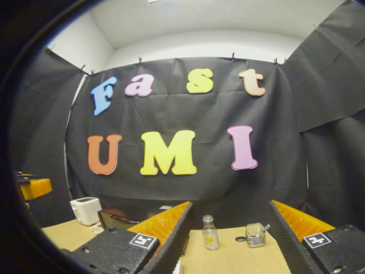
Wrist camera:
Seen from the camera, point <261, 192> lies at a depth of 0.718 m.
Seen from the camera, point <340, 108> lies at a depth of 0.385 m.
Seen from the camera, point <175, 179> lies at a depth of 0.826 m.
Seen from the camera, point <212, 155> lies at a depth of 0.826 m.
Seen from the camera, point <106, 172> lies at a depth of 0.884 m.
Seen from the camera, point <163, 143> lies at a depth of 0.895 m.
